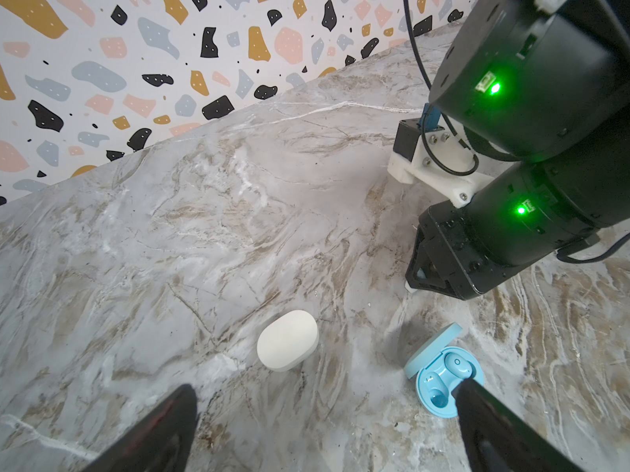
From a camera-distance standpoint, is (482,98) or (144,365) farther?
(144,365)

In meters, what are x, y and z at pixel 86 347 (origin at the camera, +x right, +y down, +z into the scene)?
(-0.245, 0.113, 0.290)

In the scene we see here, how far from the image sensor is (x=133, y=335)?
290mm

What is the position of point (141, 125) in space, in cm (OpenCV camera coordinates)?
(-30.6, -18.2, 48.7)

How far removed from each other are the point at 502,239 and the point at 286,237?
0.765 feet

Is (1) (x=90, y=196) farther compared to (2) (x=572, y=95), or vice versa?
(1) (x=90, y=196)

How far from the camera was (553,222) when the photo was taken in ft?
0.460

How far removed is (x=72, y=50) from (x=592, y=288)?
69.9cm

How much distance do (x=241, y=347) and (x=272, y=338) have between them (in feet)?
0.149

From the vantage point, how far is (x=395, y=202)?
1.140ft

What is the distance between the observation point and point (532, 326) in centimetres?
24.1

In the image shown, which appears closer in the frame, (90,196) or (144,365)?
(144,365)

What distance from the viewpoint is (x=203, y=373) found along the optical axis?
258 mm

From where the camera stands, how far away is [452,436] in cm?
20.5

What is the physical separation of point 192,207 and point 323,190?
0.623 ft

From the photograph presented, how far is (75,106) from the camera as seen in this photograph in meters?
0.429

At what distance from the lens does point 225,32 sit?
45.9 centimetres
